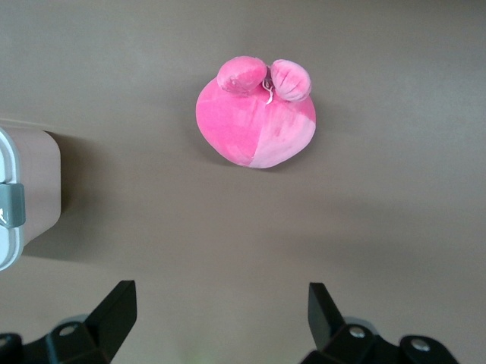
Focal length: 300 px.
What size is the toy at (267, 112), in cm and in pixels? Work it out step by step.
Physical size ~ 17.4 cm
Endpoints: (196, 112), (314, 112)
Size in pixels = 314 - 196 = 118 px
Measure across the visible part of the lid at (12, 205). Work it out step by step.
Physical size ~ 18.8 cm
Endpoints: (12, 140), (12, 263)
Size in pixels = 263 - 140 = 123 px
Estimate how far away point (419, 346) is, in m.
0.095
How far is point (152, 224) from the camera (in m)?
0.576
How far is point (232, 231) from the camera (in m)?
0.572
